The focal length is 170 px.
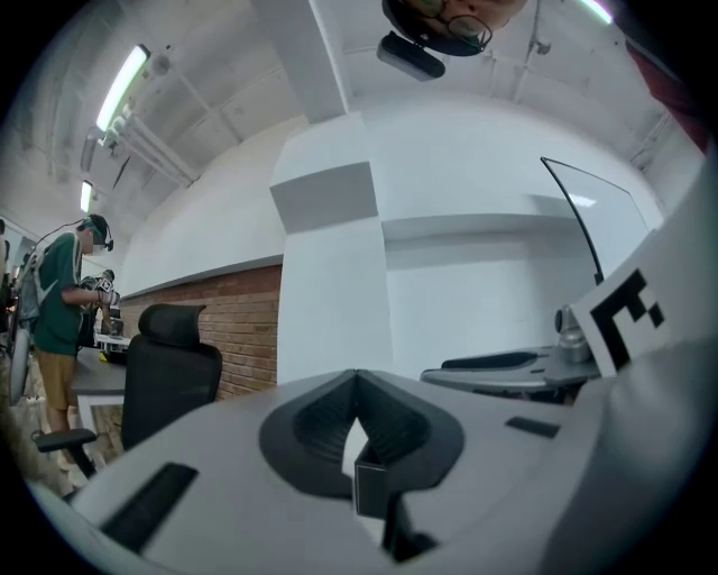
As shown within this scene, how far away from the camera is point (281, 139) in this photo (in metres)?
1.122

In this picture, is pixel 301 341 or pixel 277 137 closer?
pixel 301 341

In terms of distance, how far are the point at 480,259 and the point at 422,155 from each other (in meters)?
0.602

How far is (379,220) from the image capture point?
0.619 metres

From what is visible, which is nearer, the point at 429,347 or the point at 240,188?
the point at 429,347

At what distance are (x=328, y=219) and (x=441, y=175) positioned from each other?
563mm

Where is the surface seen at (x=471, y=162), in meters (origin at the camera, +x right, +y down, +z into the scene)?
(0.580, -0.638, 0.652)

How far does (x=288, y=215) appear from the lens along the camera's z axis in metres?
0.646

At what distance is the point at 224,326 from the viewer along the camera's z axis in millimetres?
872

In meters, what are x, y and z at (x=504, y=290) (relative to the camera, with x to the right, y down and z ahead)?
(0.654, 0.016, 0.620)

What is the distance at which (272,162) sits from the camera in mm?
1020

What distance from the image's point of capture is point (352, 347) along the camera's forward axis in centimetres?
50.4

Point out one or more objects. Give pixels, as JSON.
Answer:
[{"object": "container", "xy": [370, 491]}]

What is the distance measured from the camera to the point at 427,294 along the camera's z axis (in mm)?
687

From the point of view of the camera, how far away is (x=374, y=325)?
509mm

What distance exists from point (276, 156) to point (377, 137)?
78.3 cm

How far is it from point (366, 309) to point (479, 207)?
633 millimetres

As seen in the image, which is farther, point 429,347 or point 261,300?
point 261,300
